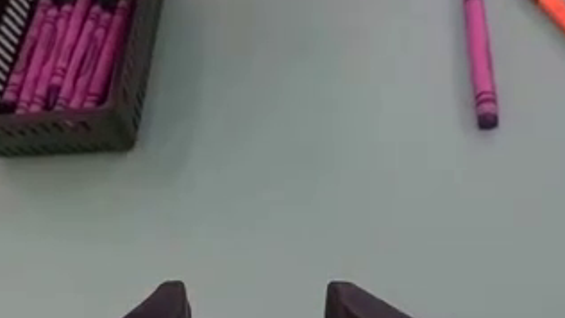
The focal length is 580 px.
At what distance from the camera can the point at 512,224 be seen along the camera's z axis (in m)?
0.26

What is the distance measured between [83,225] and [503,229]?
0.622 ft

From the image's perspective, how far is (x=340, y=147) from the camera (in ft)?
0.93

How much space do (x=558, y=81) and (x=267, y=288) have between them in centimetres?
16.8

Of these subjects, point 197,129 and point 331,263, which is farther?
point 197,129

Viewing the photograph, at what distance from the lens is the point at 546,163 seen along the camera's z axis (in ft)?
0.88

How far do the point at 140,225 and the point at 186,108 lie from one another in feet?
0.23

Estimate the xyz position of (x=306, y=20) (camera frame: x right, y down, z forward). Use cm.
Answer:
(1.2, -7.6, 33.2)

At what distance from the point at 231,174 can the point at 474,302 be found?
12.1 centimetres

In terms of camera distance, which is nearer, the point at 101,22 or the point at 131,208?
the point at 131,208

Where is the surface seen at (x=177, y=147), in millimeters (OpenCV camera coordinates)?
(-54, -6, 293)

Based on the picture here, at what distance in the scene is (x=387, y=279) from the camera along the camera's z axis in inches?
9.68

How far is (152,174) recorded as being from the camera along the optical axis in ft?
0.94

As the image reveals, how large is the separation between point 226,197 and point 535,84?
0.15 metres

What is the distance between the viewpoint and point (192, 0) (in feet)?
1.15

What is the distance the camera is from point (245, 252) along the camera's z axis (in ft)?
0.85

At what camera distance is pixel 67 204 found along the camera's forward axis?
28.0 centimetres

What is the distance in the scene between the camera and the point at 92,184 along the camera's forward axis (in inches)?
11.22

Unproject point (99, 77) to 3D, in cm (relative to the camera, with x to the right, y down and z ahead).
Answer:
(-9.9, -4.4, 30.7)

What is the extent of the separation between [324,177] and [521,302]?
9.6 cm
